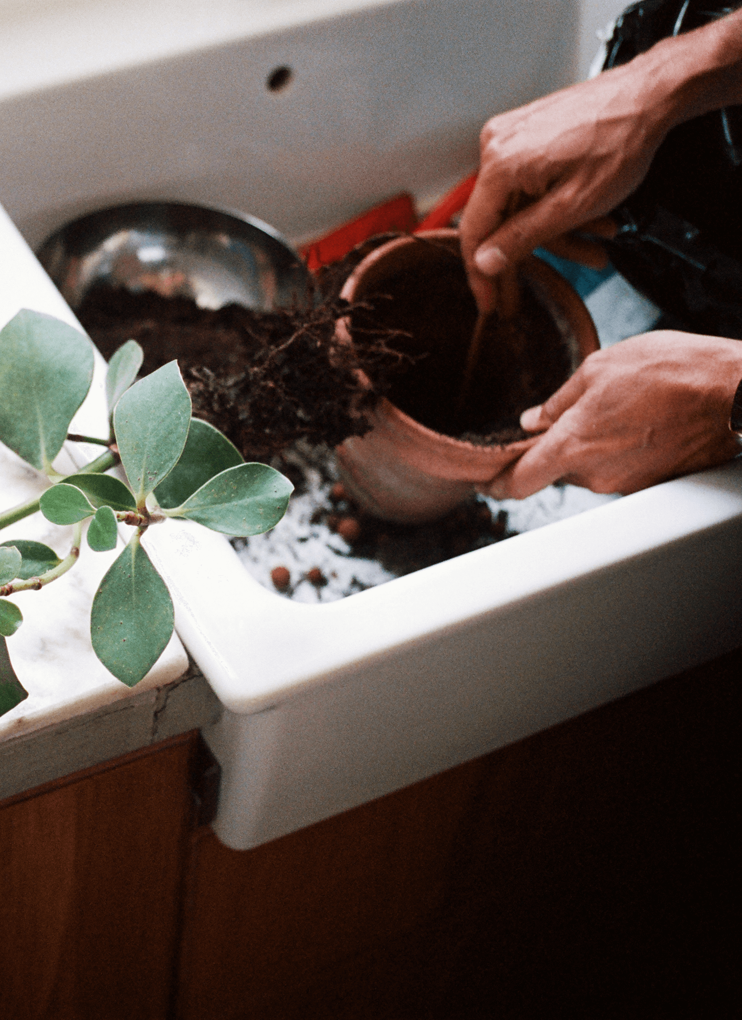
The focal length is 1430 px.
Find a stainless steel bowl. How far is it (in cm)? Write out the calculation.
Position in the image: (176, 255)
Edge pixels: (42, 245), (305, 267)
Span in pixels = √((305 − 42)² + (267 − 245)²) = 264 px
Physical span ≈ 19.1 cm
Depth = focal length × physical span ÷ span in pixels = 1430 × 19.1 ÷ 264 = 103.5 cm
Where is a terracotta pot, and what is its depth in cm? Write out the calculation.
Position in the image: (414, 448)
Edge pixels: (386, 519), (529, 258)
Span in pixels = √((529 − 386)² + (519 − 258)²) = 298 px
Physical span ≈ 18.8 cm
Depth = focal length × physical span ÷ span in pixels = 1430 × 18.8 ÷ 298 = 90.2 cm
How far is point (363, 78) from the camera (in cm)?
106.1
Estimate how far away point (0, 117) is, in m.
0.93
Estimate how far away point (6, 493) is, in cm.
73.3
